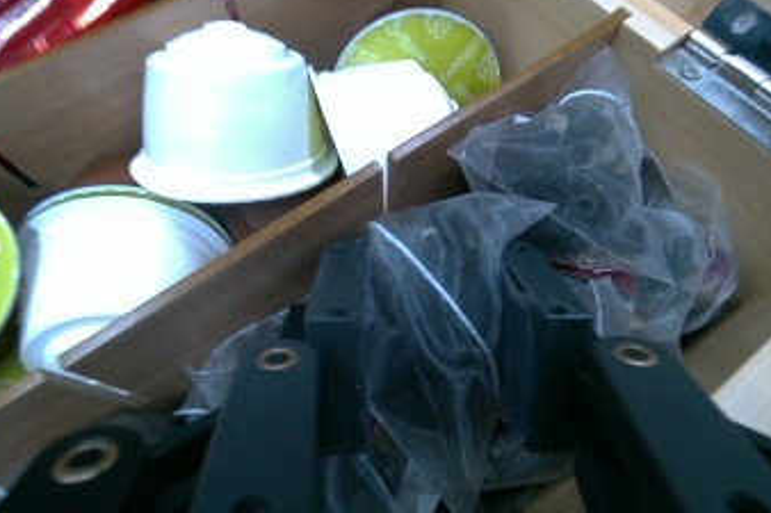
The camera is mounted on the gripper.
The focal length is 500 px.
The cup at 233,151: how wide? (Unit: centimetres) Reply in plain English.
roughly 4.2 cm

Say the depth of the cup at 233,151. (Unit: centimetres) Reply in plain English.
Its depth is about 11.3 cm.

